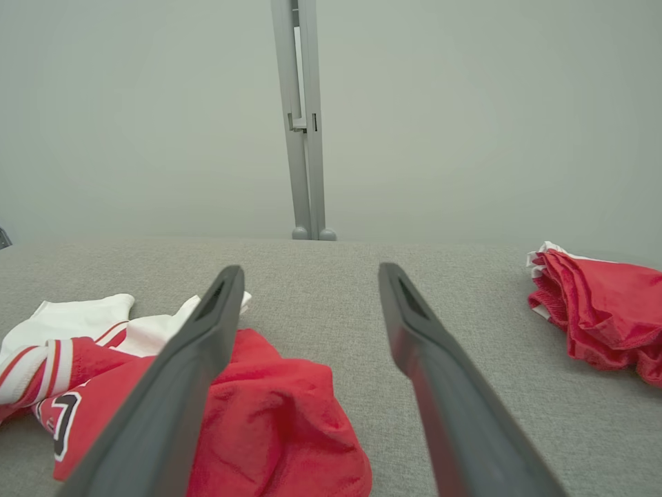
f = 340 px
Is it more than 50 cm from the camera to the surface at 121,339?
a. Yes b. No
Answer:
b. No
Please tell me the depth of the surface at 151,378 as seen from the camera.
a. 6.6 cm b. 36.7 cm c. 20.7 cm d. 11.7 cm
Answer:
a. 6.6 cm
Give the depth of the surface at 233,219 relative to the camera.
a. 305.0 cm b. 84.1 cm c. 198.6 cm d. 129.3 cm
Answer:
b. 84.1 cm
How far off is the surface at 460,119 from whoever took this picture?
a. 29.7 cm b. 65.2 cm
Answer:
b. 65.2 cm
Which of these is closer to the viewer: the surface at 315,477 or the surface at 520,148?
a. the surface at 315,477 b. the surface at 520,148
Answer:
a. the surface at 315,477
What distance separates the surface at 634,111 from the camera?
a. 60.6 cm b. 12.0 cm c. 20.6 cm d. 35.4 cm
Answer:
a. 60.6 cm
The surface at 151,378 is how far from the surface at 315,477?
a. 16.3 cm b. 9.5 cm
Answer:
a. 16.3 cm
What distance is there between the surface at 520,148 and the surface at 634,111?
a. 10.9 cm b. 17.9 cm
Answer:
b. 17.9 cm
